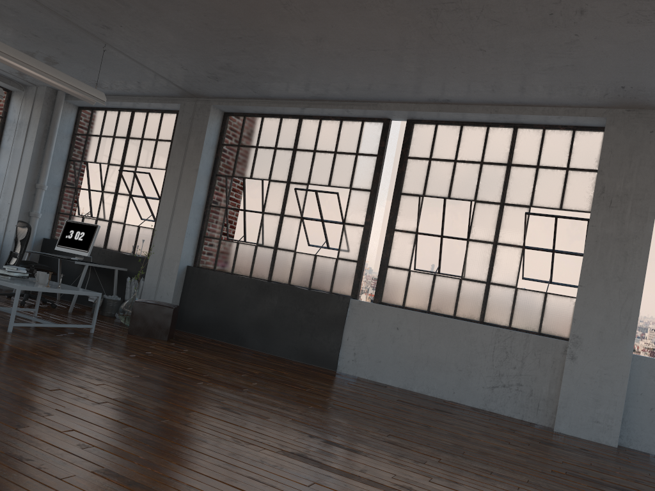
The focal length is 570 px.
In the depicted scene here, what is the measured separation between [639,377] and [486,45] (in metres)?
3.44

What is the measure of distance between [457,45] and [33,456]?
4.42m

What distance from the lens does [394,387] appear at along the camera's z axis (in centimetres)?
644

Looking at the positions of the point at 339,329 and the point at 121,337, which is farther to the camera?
the point at 339,329

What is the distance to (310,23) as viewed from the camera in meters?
5.07

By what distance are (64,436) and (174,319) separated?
402 cm

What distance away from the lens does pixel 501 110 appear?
242 inches

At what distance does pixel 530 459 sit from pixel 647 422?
1.94 metres

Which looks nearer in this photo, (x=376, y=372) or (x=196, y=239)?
(x=376, y=372)

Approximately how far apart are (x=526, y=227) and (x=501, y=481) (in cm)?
324

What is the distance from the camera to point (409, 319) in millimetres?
6496

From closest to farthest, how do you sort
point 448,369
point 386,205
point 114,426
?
1. point 114,426
2. point 448,369
3. point 386,205

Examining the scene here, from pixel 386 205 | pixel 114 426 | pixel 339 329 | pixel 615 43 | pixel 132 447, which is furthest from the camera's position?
pixel 386 205

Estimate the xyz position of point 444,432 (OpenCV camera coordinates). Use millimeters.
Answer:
(939, 1377, 4560)

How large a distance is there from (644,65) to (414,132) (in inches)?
107

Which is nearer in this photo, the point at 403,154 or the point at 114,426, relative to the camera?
the point at 114,426

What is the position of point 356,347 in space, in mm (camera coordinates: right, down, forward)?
(346, 1024, 6734)

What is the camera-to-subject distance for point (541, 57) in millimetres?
4898

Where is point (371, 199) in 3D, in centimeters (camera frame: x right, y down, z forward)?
(54, -76, 701)

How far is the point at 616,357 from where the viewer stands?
5.39 m

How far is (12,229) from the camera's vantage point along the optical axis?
8.89 meters

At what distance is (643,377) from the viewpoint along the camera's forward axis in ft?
17.8

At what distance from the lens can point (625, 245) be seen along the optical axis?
5480mm
